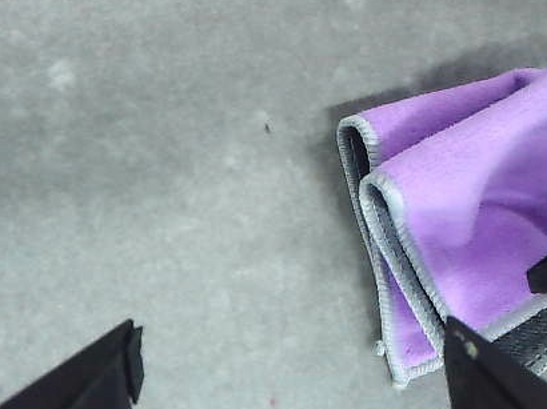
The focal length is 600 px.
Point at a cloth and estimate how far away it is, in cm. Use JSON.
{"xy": [471, 177], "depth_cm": 24.0}
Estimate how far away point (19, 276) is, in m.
0.218
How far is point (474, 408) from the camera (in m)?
0.108
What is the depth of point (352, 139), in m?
0.262
